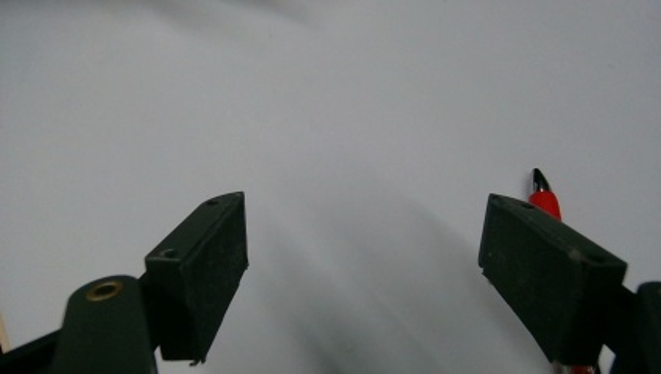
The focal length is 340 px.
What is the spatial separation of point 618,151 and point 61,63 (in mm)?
356

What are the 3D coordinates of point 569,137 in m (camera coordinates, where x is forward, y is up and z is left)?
(0.183, 0.027, -0.131)

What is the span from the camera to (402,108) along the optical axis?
0.659 feet

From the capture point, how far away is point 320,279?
14.3cm

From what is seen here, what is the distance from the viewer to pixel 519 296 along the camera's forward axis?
0.082 meters

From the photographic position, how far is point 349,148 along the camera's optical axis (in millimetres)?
183

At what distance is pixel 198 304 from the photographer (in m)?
0.069

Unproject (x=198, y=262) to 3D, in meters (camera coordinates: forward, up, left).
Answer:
(0.069, -0.015, 0.027)

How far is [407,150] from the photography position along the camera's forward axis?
0.182 m

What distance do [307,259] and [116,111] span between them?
157mm

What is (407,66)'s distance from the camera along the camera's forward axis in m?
0.223

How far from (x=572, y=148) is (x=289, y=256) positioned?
159 mm

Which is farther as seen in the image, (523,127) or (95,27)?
(95,27)

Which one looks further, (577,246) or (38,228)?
(38,228)

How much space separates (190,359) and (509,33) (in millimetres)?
276

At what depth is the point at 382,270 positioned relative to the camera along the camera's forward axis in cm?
14.4

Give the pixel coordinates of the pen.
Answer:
[544, 200]

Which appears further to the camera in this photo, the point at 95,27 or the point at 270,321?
the point at 95,27
